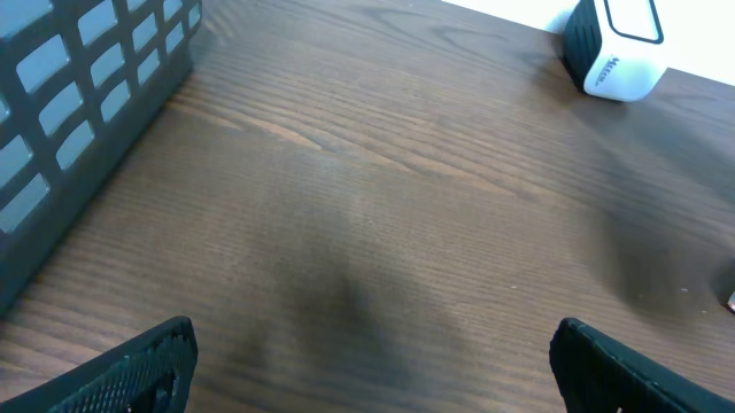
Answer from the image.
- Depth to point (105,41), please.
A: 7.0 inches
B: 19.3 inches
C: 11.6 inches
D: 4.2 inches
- A
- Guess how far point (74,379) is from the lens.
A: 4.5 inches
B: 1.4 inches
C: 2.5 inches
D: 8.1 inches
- C
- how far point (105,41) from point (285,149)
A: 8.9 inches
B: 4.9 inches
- B
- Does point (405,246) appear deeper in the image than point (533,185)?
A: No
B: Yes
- A
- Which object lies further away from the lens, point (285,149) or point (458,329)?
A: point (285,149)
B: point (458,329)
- A
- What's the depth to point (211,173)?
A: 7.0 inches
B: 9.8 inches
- B
